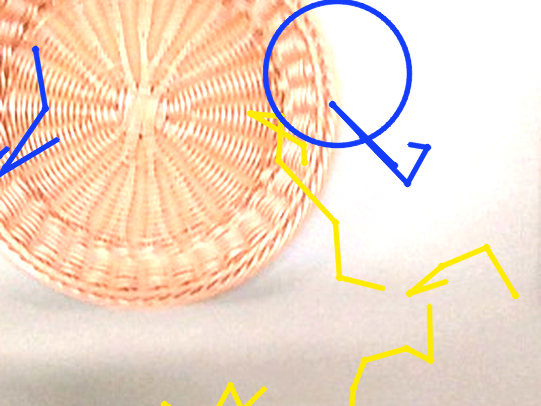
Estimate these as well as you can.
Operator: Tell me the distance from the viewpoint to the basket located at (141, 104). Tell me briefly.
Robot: Roughly 22.6 inches from the viewpoint.
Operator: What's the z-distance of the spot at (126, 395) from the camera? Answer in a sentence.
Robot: It's roughly 24.2 inches from the lens.
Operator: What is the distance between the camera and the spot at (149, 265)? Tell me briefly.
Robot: 22.6 inches, roughly.
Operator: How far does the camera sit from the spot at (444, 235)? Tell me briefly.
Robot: Depth: 24.7 inches.
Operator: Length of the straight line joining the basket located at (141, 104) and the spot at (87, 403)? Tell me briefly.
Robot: approx 10.3 inches
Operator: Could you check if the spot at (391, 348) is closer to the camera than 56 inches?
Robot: Yep
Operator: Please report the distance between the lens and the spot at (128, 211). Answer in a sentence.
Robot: I'd estimate 23.0 inches.
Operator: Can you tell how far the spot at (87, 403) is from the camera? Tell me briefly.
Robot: Estimated at 24.1 inches.
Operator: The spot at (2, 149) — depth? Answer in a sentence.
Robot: It's about 22.0 inches away.
